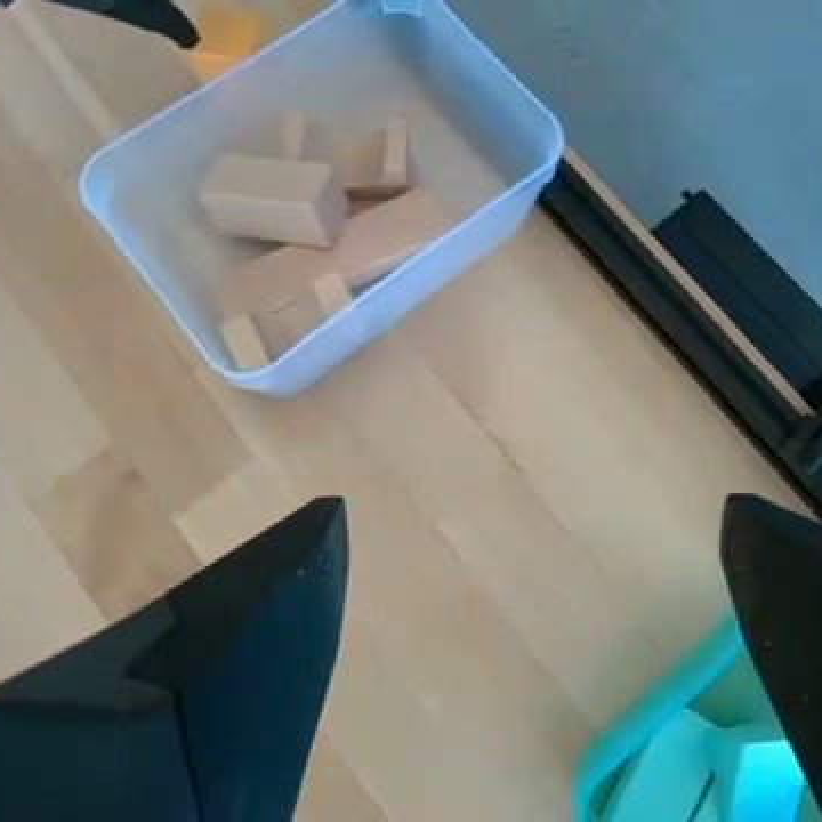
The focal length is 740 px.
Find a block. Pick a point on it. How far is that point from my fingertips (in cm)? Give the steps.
Where the fingertips would meet: at (543, 538), depth ≈ 10.9 cm
Block: at (275, 202), depth ≈ 34.6 cm
Forward = object depth − fingertip depth = 34.6 − 10.9 = 23.7 cm
Right of the fingertips ≈ -10.2 cm
Down from the fingertips ≈ -11.7 cm
Distance = √(forward² + right² + down²) = √(23.7² + (-10.2)² + (-11.7)²) = 28.3 cm
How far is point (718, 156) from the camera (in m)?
1.35
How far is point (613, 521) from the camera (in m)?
0.35
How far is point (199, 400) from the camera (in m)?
0.36
